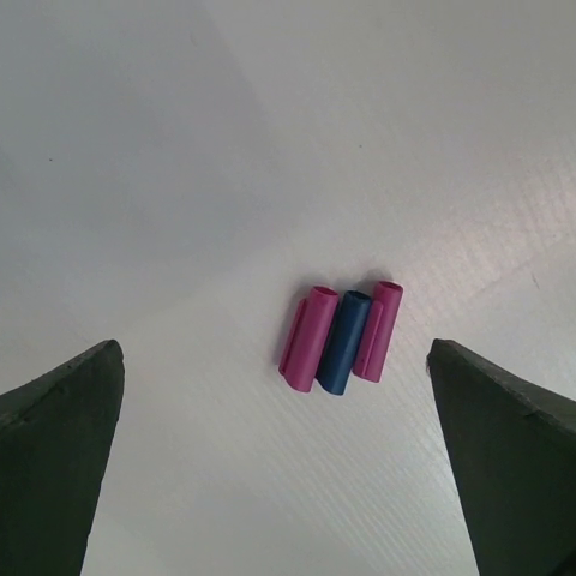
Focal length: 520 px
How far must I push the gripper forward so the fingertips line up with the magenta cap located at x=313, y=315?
~3.6 centimeters
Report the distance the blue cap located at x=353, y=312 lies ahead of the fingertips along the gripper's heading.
~3.8 centimeters
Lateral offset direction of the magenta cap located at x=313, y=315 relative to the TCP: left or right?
Right
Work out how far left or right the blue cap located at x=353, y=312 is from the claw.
2.8 centimeters to the right
